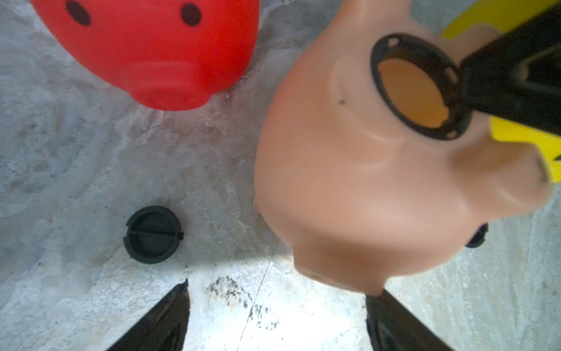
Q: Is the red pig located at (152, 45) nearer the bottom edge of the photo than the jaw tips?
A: No.
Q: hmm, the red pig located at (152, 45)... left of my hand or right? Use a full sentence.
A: With the gripper as reference, the red pig located at (152, 45) sits to the left.
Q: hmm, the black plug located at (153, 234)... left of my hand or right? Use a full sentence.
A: With the gripper as reference, the black plug located at (153, 234) sits to the left.
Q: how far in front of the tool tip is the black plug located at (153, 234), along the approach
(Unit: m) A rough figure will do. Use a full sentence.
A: The approach depth from the fingertips to the black plug located at (153, 234) is about 0.04 m.
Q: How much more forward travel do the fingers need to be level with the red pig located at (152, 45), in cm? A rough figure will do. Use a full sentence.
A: The approach depth from the fingertips to the red pig located at (152, 45) is about 3 cm.
